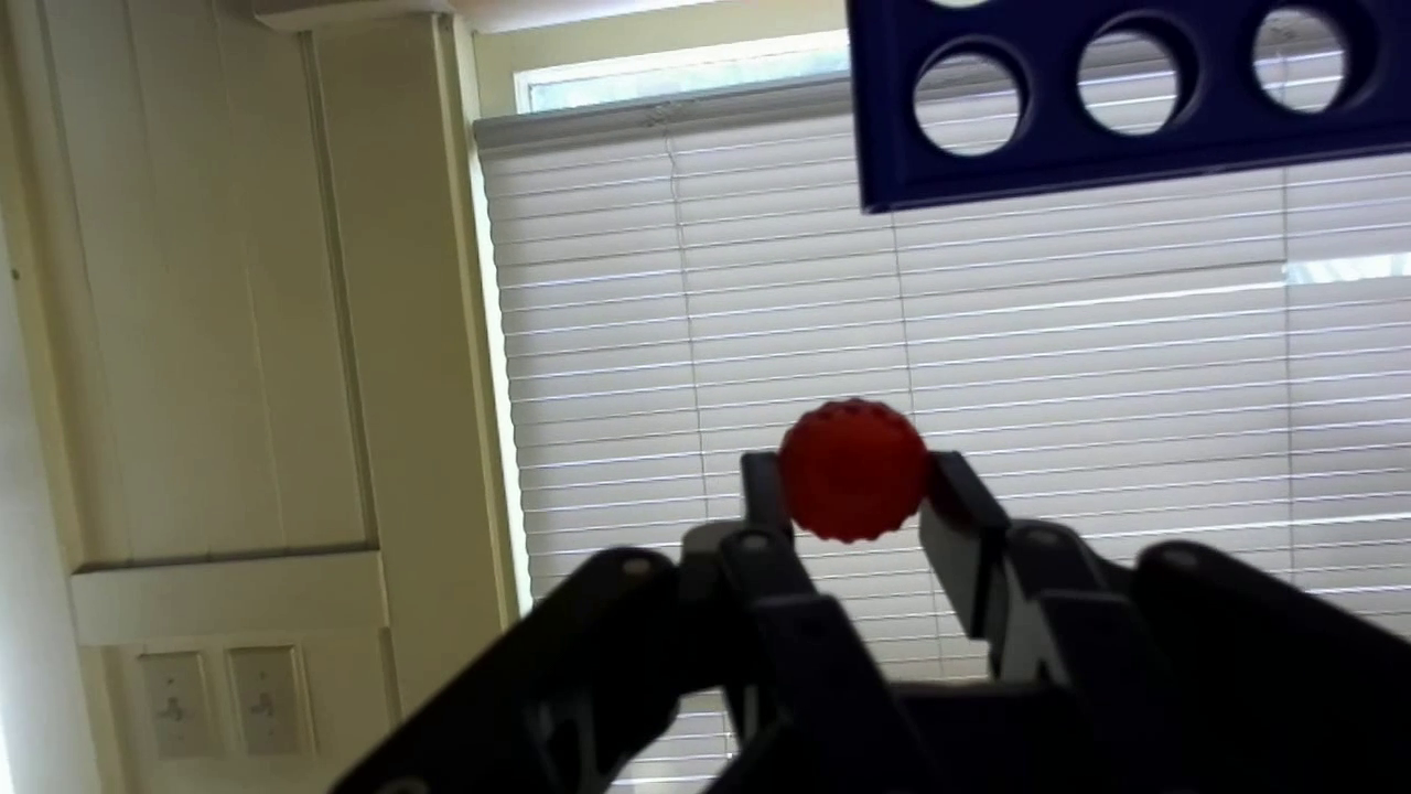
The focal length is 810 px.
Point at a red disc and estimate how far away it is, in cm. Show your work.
Position in the image: (854, 448)
Edge pixels: (781, 470), (925, 470)
Span in the image = 925 - 781 = 144 px
Actual span: about 2.8 cm
Depth = focal length * actual span / span in the image = 810 * 2.8 / 144 = 15.8 cm
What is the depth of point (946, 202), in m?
0.19
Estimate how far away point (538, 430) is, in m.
0.80
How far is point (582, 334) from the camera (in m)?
0.78
